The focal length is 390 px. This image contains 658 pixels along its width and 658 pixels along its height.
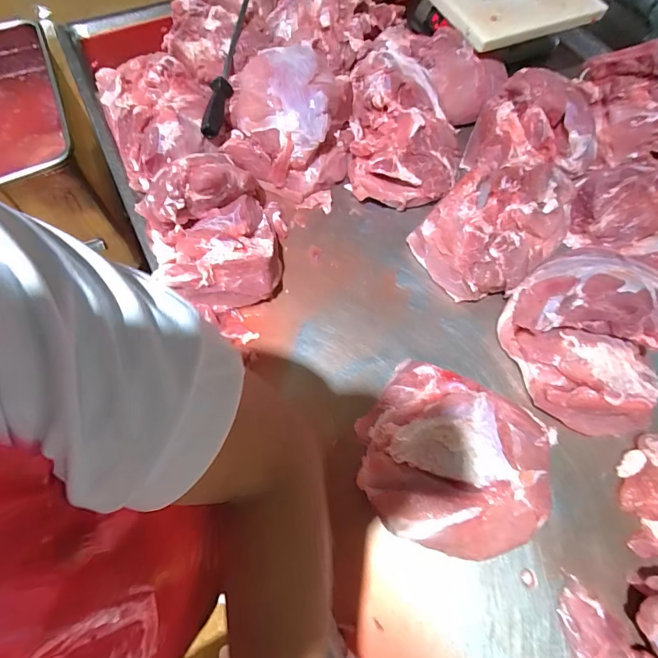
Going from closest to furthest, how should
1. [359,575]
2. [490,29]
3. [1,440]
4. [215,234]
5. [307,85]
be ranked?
[1,440], [359,575], [215,234], [307,85], [490,29]

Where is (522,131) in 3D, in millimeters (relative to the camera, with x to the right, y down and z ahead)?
(343, -353, 699)

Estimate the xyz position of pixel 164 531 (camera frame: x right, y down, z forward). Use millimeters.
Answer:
(-135, 166, 318)

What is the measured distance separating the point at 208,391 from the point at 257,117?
60.7 cm

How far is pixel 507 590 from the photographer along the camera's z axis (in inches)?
19.66

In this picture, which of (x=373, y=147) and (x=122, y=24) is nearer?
(x=373, y=147)

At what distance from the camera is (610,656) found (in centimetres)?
46.5

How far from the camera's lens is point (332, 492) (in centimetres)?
54.2

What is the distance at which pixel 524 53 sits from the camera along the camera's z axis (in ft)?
3.040

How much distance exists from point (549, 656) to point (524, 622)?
0.039m

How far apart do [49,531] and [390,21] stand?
0.996m

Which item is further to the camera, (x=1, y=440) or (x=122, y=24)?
(x=122, y=24)

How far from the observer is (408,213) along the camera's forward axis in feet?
2.373

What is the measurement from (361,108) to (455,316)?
42.7 centimetres

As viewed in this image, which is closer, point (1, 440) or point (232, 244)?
point (1, 440)

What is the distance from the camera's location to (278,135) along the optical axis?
0.650 metres

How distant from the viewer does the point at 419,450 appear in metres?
0.456

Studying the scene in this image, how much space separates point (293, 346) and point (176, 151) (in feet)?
1.257

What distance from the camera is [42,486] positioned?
160 millimetres

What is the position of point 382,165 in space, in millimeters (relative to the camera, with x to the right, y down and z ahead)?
(92, -283, 671)

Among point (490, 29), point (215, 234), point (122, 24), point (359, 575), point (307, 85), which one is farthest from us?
point (122, 24)

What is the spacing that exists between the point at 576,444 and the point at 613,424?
5.5 centimetres

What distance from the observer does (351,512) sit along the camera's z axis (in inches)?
20.84
